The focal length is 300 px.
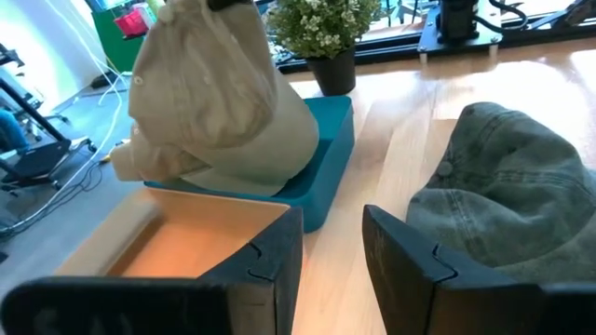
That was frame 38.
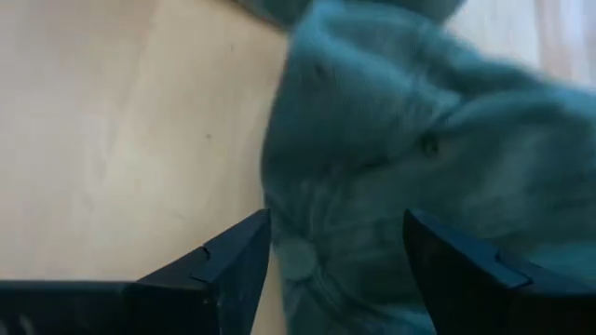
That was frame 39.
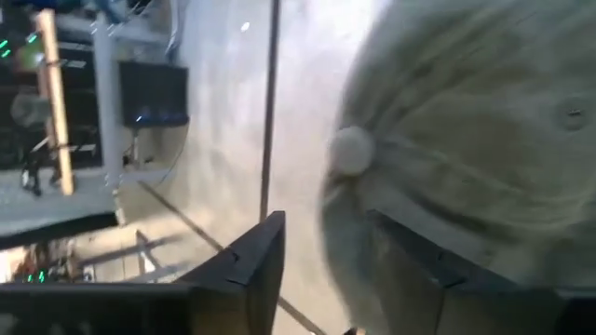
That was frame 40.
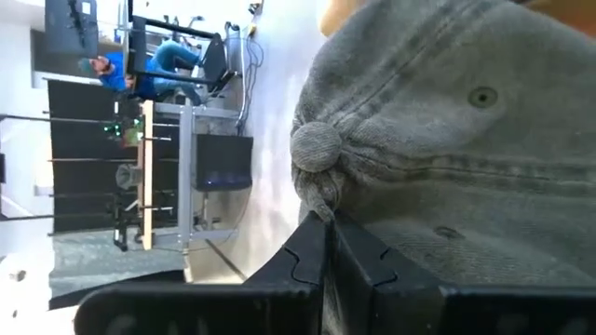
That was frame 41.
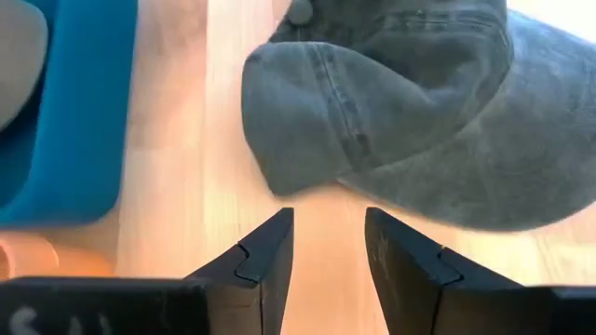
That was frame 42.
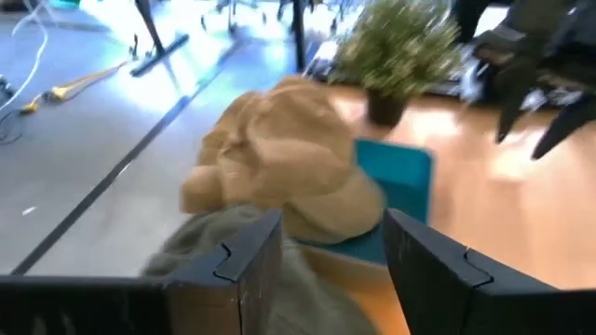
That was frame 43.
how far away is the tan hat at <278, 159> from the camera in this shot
approximately 29.1cm
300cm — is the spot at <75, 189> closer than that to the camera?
yes
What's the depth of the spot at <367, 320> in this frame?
approximately 31.3cm
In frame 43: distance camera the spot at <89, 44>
approximately 311.6cm
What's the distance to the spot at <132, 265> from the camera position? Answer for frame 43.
approximately 133.8cm
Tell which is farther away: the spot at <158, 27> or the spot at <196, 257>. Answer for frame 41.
the spot at <196, 257>
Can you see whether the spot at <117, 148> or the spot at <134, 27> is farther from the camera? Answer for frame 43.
the spot at <134, 27>
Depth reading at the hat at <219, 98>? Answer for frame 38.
approximately 27.9cm
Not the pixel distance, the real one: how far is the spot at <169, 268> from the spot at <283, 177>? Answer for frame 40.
approximately 192.1cm
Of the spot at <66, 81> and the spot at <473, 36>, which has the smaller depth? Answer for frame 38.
the spot at <473, 36>
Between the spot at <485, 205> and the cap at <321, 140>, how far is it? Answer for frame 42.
approximately 9.4cm
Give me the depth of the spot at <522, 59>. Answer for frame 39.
approximately 20.8cm
